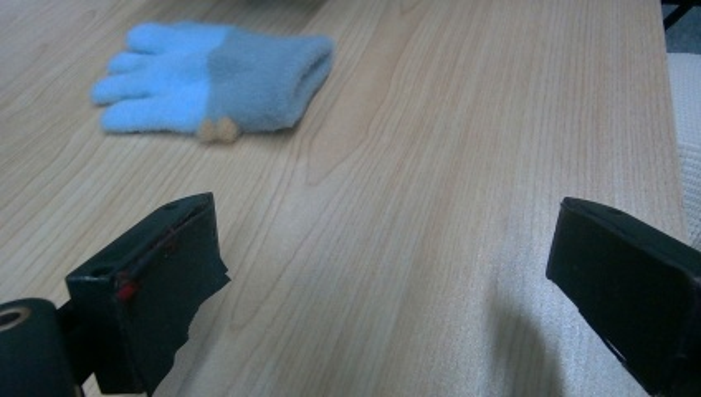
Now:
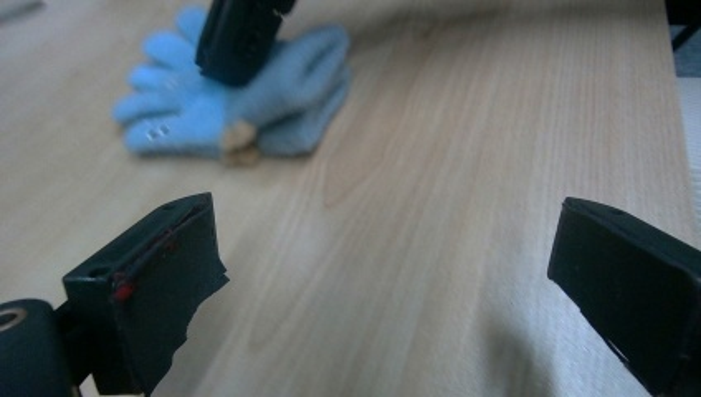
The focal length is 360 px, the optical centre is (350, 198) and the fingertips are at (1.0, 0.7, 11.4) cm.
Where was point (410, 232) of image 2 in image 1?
[395, 210]
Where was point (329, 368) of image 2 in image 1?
[311, 349]
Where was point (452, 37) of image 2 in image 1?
[440, 9]
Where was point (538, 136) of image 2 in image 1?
[526, 111]
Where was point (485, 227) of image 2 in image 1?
[471, 205]
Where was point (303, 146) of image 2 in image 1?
[284, 121]
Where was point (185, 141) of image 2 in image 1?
[165, 123]
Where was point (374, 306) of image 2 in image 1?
[357, 286]
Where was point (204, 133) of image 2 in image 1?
[184, 117]
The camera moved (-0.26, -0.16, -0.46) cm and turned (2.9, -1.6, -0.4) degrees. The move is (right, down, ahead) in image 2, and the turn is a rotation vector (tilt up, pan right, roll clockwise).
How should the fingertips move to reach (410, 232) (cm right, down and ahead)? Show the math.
Match in image 1: (395, 210)
Lens distortion: small
Without the rotation = (395, 210) rotated by (-2.9, 1.6, 0.4) degrees = (405, 229)
Shift in x = 405 - 410 = -5 px, too small to triangulate
Depth: about 13.6 cm
Right of the camera = (x - centre x) * depth / focal length = (410 - 350) * 13.6 / 360 = 2.3 cm
Down from the camera = (y - centre y) * depth / focal length = (232 - 198) * 13.6 / 360 = 1.3 cm
Offset = (right, down, depth) - fingertips = (2.3, 1.3, 13.6) - (1.0, 0.7, 11.4) = (1.3, 0.6, 2.2) cm
Between the fingers? no
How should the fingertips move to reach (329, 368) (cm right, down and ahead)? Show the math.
Match in image 1: (311, 349)
Lens distortion: small
Without the rotation = (311, 349) rotated by (-2.9, 1.6, 0.4) degrees = (319, 370)
Shift in x = 319 - 329 = -10 px
Pixels from centre = 319 - 350 = -31 px
Depth = (focal length * move right - pixels from centre * move ahead) / shift = (360 * (-0.26) - (-31) * (-0.46)) / (-10) = (-93.6 - 14.26) / (-10) = -107.86 / (-10) = 10.8 cm
Right of the camera = (x - centre x) * depth / focal length = (329 - 350) * 10.8 / 360 = -0.6 cm
Down from the camera = (y - centre y) * depth / focal length = (368 - 198) * 10.8 / 360 = 5.1 cm
Offset = (right, down, depth) - fingertips = (-0.6, 5.1, 10.8) - (1.0, 0.7, 11.4) = (-1.6, 4.4, -0.6) cm
Between the fingers? no
